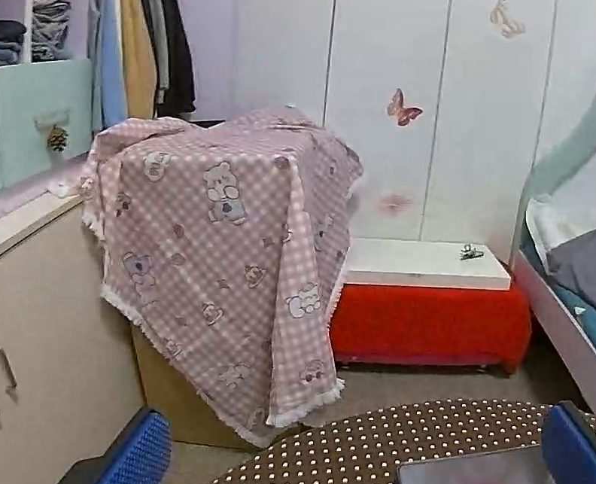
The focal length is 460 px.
Q1. I'd like to know the distance between the spot at 244,221 and the spot at 378,258. Answer in metres. A rough figure will do.
A1. It's about 0.7 m.

Q2. Which one is closer to the lens, the spot at 378,258 or the spot at 244,221, in this image?
A2. The spot at 244,221 is closer.

Q3. Camera-to-spot at 284,315 range (metres)? A rough figure will do.
A3. 1.0 m, roughly.

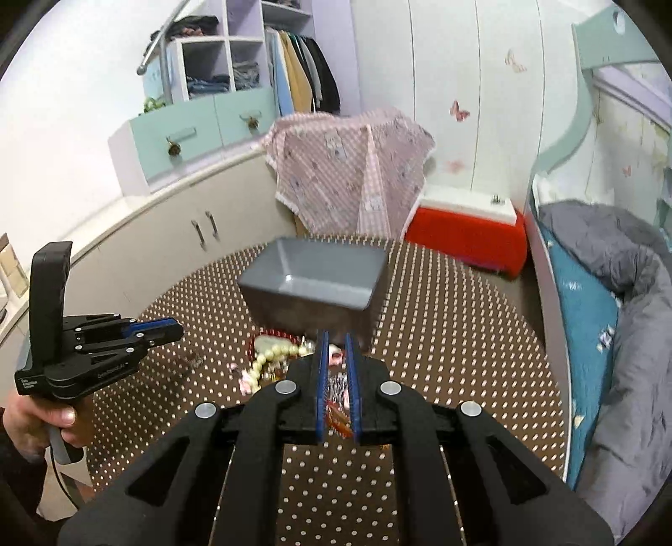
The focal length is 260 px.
Q4. I'd like to know the distance between the spot at 483,328 and the spot at 332,119. Answer in metres. A rough figure will do.
A4. It's about 1.2 m.

Q5. Which one is closer to the lens, the spot at 292,389 or the spot at 232,185, in this image?
A5. The spot at 292,389 is closer.

Q6. Camera-to-spot at 503,291 range (metres)? A rough figure will do.
A6. 1.2 m, roughly.

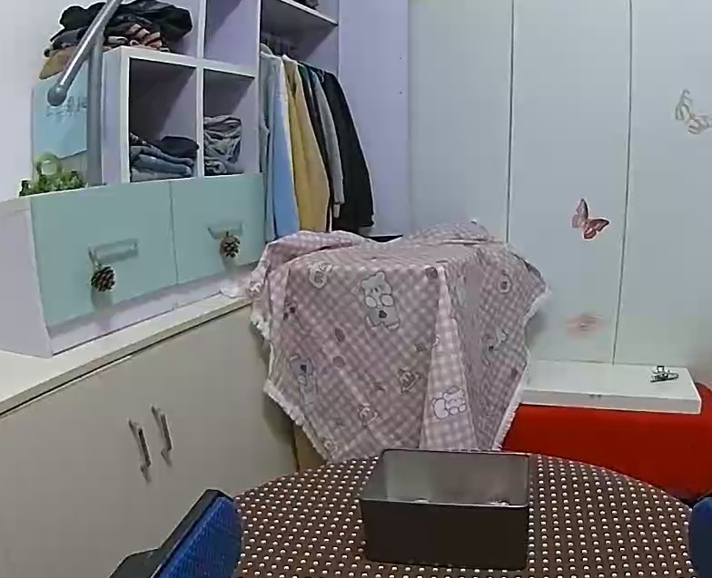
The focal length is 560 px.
Q7. I'd like to know the distance between the spot at 642,420 and the spot at 173,406. Answer in metres. A rough figure will do.
A7. It's about 1.2 m.

Q8. Which one is closer to the lens, the spot at 452,133 or the spot at 173,406, in this image?
A8. The spot at 173,406 is closer.

Q9. Camera-to-spot at 286,428 range (metres)? A rough figure will do.
A9. 1.5 m, roughly.

